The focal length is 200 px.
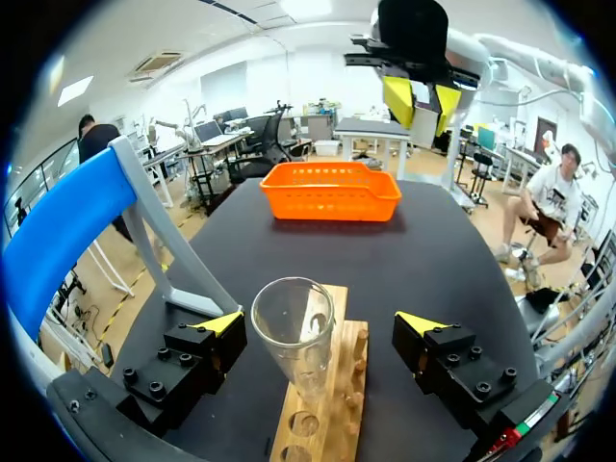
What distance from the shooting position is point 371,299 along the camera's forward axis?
11.15 inches

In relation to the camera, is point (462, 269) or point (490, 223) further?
point (490, 223)

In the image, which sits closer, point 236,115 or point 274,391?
point 274,391

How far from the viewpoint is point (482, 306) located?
9.48 inches

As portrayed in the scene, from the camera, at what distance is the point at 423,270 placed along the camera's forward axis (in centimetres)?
31.7

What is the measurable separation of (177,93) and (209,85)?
969 mm

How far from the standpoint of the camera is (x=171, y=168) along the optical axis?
12.011ft

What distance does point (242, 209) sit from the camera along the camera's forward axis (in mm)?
509

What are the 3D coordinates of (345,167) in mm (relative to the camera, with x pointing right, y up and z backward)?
(70, 185, -494)

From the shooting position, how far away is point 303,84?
382.4cm

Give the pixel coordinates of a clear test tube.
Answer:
[295,337]

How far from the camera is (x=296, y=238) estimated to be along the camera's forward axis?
1.319 ft

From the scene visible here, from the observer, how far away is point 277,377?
200 mm

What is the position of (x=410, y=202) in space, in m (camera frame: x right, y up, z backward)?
(0.245, 0.101, -0.495)

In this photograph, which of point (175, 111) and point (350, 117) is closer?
point (350, 117)

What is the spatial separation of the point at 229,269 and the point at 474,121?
19.040ft

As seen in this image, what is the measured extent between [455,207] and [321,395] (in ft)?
1.83

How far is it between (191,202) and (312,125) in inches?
95.70

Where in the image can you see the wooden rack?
(325, 409)
